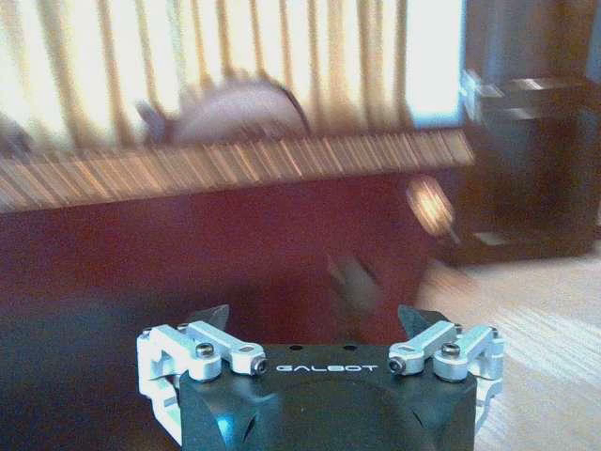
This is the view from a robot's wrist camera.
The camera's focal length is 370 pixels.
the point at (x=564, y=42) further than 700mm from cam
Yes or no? yes
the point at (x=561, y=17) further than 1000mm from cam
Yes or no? yes
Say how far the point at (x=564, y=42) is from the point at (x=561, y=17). About 10.2cm apart.
